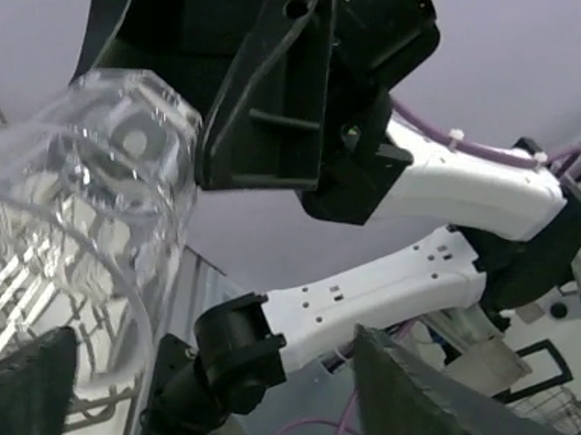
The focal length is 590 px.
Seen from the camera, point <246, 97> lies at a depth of 0.18 m.
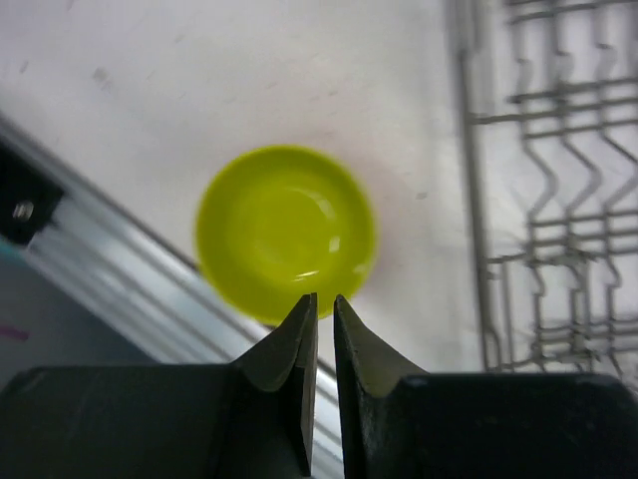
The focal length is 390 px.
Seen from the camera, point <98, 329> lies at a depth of 0.36 m.
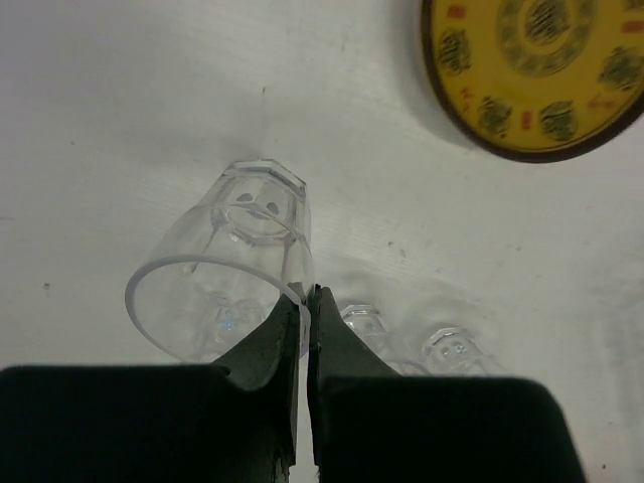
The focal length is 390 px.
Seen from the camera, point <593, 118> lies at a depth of 0.23 m.
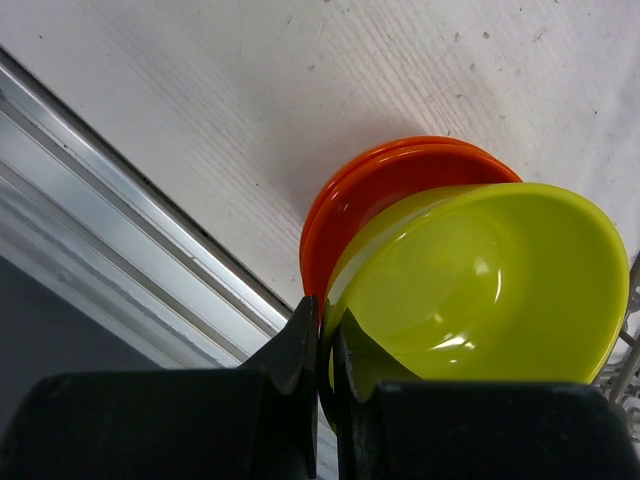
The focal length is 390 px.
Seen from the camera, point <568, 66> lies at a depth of 0.21 m.
